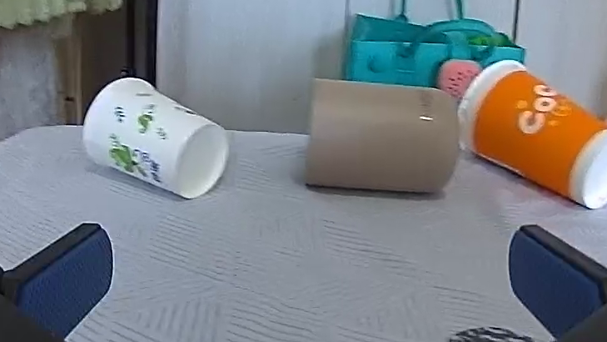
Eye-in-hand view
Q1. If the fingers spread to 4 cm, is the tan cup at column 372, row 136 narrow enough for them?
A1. no

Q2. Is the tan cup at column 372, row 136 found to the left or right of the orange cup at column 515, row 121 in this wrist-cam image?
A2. left

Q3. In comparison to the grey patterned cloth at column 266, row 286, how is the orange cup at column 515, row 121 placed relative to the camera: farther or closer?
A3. farther

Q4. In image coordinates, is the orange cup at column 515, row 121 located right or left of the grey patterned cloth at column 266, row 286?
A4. right

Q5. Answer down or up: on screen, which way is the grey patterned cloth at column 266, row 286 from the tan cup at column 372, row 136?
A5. down

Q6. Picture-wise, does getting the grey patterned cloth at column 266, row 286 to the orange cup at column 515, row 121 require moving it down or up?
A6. up

